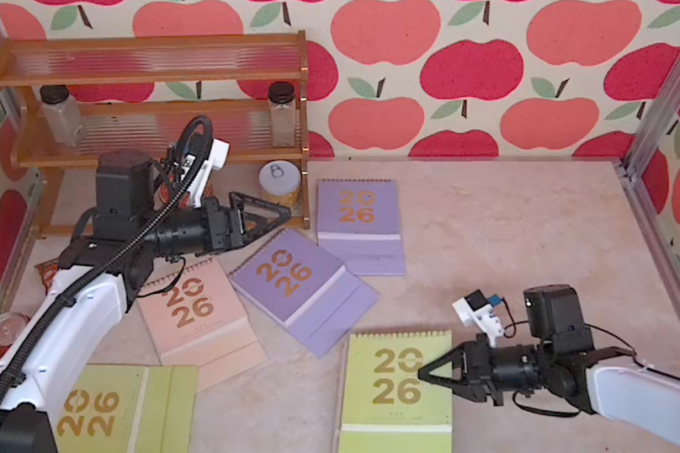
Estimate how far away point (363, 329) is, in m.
0.99
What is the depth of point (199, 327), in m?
0.98
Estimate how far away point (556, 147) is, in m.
1.24
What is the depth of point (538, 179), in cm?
121.8
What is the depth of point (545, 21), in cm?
104.4
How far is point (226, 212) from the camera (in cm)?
69.9
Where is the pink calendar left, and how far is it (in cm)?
(197, 319), 99.3 cm
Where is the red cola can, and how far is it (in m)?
(5, 326), 0.868 m
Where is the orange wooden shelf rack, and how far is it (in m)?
(244, 98), 1.159 m
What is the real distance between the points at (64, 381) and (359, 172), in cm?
79.6
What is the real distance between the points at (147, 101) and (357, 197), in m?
0.43
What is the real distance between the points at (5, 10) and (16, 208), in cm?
36.2
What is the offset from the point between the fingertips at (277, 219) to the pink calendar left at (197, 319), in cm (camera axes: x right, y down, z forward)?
-13.9, 16.2, 21.2
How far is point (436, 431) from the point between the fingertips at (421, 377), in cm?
8.0
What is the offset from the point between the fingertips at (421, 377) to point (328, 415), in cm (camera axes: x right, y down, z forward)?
-12.5, 7.1, 6.0
